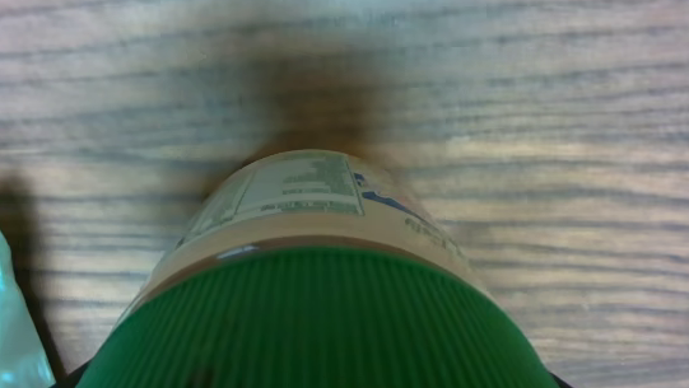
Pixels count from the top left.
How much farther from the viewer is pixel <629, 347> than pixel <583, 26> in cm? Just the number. 3.2
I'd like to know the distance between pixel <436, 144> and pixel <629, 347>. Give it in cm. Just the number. 9.5
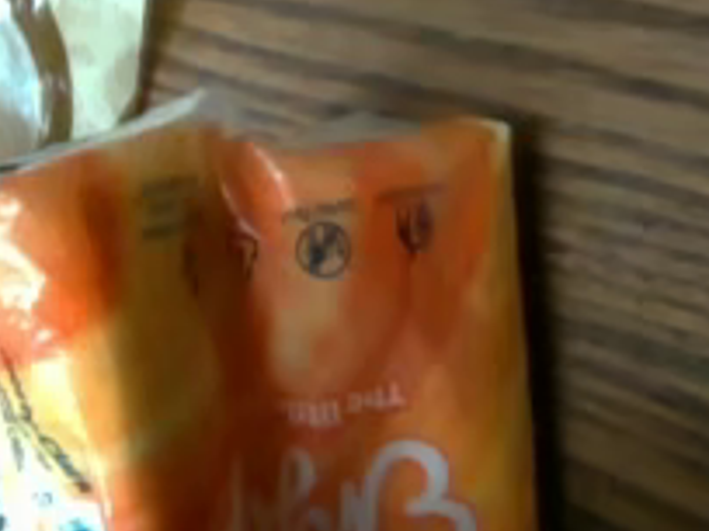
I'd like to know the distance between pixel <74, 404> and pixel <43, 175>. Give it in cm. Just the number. 1.6
